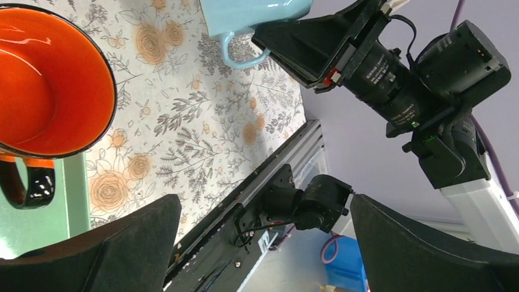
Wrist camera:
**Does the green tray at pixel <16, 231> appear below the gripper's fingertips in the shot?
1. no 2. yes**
2

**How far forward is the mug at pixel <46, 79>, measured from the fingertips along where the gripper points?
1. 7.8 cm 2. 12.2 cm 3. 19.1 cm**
2

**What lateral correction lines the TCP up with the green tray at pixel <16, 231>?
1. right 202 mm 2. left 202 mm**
2

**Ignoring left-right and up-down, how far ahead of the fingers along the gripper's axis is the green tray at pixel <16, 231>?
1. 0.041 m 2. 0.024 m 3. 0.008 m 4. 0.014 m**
2

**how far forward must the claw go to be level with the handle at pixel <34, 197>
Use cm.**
1.7 cm

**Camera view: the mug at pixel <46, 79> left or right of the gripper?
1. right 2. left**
2

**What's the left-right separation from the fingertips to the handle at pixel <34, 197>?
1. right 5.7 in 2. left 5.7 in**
2

